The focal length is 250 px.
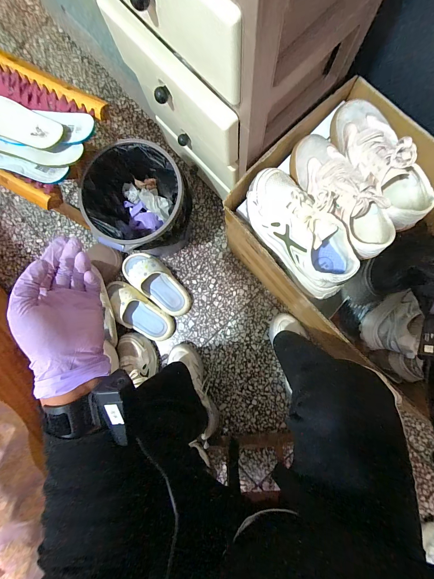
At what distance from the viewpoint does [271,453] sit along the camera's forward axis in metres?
0.733

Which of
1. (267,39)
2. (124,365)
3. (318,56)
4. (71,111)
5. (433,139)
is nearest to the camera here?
(267,39)

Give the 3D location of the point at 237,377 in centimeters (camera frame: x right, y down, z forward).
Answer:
(6.2, 26.6, 74.9)

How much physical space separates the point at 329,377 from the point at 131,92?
3.501 feet

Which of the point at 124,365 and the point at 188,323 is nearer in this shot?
the point at 124,365

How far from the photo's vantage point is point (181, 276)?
776 millimetres

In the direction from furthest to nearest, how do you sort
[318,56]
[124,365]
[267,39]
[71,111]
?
[124,365] > [71,111] > [318,56] > [267,39]

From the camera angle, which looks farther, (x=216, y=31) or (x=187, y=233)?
(x=187, y=233)

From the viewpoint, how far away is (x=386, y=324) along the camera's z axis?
52.7cm

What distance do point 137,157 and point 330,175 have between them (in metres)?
0.448

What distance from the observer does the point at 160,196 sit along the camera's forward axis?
2.086 feet

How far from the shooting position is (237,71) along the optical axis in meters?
0.286

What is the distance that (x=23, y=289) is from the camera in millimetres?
224

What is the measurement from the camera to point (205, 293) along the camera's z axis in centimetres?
76.7

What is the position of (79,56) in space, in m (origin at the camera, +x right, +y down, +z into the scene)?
(-0.492, -0.831, 0.883)

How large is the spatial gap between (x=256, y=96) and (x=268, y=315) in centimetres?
55.2

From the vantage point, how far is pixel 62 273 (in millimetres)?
284

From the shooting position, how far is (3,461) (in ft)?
1.453

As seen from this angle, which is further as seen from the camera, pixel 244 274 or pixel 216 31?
pixel 244 274

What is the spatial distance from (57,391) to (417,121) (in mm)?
686

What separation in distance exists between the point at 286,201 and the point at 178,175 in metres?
0.244

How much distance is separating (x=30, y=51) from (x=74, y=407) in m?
1.311

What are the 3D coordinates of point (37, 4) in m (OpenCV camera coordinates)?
(-0.676, -1.073, 0.929)
